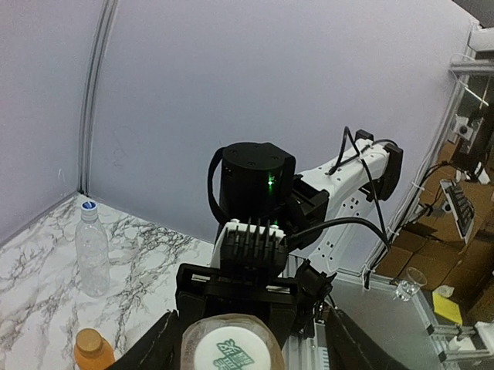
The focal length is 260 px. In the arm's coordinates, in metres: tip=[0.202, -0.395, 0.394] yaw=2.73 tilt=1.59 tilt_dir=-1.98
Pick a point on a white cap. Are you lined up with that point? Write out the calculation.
White cap: at (232, 346)
Where the gripper would land if lowered straight down: (254, 325)
Error right in the image ~ -0.008 m
Error up in the image ~ -0.011 m
Image right, in the arm's axes = (cos(yaw), sin(yaw)) = (cos(2.73), sin(2.73)) = (-0.916, 0.400)
Image up, in the arm's axes = (-sin(yaw), cos(yaw)) = (-0.400, -0.916)
Move = error right * image right + error up * image up = -0.008 * (-0.916, 0.400) + (-0.011) * (-0.400, -0.916) = (0.012, 0.007) m
Target = tip + move = (0.202, -0.395) + (0.012, 0.007) = (0.214, -0.388) m
Length of the move = sqrt(0.012**2 + 0.007**2) = 0.014 m
Lined up (within 0.02 m)? 0.014 < 0.02, so yes
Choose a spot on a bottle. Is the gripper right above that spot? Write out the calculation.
Bottle: at (91, 240)
Where the gripper would land if lowered straight down: (254, 325)
Error right in the image ~ -0.226 m
Error up in the image ~ 0.260 m
Image right, in the arm's axes = (cos(yaw), sin(yaw)) = (cos(2.73), sin(2.73)) = (-0.916, 0.400)
Image up, in the arm's axes = (-sin(yaw), cos(yaw)) = (-0.400, -0.916)
Move = error right * image right + error up * image up = -0.226 * (-0.916, 0.400) + 0.260 * (-0.400, -0.916) = (0.103, -0.329) m
Target = tip + move = (0.202, -0.395) + (0.103, -0.329) = (0.305, -0.724) m
Length of the move = sqrt(0.103**2 + (-0.329)**2) = 0.345 m
Lined up (within 0.02 m)? 0.345 >= 0.02, so no
